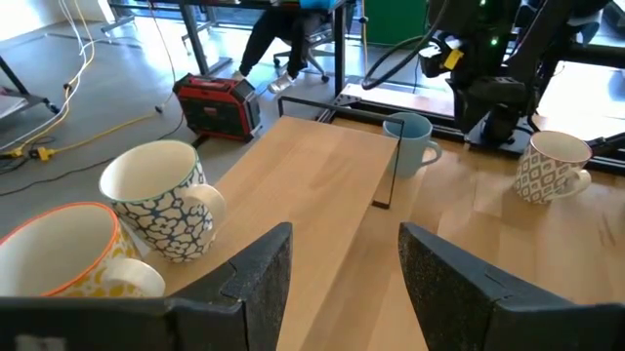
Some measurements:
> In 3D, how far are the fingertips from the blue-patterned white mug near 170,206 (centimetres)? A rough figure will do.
20 cm
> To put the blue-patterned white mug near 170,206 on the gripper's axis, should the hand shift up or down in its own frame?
down
